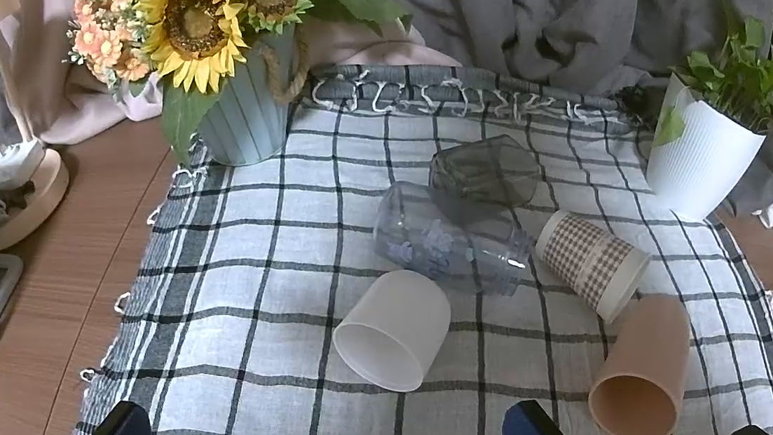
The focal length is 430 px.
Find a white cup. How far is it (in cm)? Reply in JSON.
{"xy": [395, 329], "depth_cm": 26.3}
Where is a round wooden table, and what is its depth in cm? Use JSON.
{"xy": [52, 297], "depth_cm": 38.3}
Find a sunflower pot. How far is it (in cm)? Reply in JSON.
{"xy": [248, 108], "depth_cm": 40.7}
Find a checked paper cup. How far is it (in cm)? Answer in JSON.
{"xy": [591, 262], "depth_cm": 30.1}
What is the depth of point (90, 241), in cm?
42.9
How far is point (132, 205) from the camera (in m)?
0.46
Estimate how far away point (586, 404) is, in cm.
28.1
